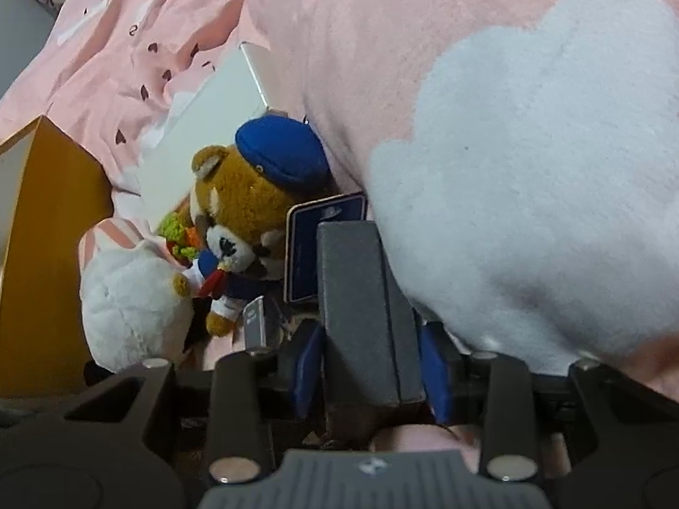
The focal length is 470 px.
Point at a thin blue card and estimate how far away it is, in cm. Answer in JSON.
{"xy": [303, 250], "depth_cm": 17.9}
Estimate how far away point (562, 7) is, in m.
0.096
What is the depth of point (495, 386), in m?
0.080
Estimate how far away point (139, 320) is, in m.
0.255
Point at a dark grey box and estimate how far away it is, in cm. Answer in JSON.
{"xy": [361, 308], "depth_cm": 13.1}
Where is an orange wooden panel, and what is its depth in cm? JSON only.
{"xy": [45, 251], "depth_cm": 28.3}
